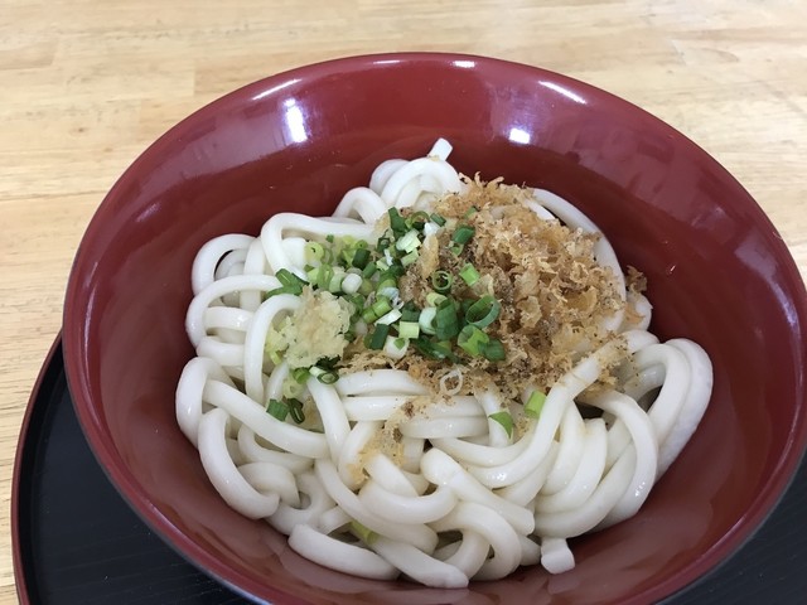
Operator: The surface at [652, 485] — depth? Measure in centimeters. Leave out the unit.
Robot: 30.1
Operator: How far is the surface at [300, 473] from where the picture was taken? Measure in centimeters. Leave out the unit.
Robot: 30.7
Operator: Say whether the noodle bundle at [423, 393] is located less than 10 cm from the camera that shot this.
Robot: nope
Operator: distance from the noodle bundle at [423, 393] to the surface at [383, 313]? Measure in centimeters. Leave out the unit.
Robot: 2.5
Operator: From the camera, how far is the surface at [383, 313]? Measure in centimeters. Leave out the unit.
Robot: 31.2
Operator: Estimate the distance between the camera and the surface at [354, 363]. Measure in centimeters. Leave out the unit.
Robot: 30.7
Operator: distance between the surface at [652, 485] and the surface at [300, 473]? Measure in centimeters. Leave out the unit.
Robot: 9.4
